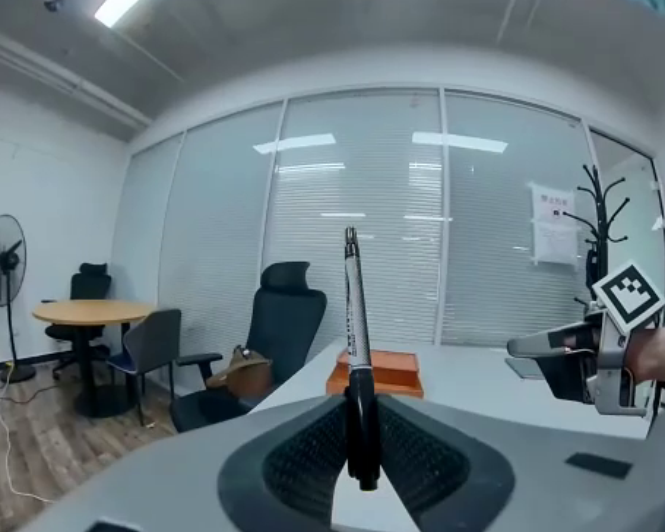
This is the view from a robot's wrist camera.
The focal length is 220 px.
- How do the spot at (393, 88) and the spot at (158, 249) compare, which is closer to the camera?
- The spot at (393, 88).
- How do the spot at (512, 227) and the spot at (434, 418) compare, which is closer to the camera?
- The spot at (434, 418).
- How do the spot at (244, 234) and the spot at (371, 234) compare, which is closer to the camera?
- The spot at (371, 234).
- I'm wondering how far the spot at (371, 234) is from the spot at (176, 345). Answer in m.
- 1.53 metres.
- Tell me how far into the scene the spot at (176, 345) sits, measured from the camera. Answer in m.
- 1.36 metres.
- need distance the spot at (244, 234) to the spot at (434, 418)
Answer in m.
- 1.53 metres.
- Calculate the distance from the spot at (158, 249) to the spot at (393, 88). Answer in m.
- 2.22 metres.
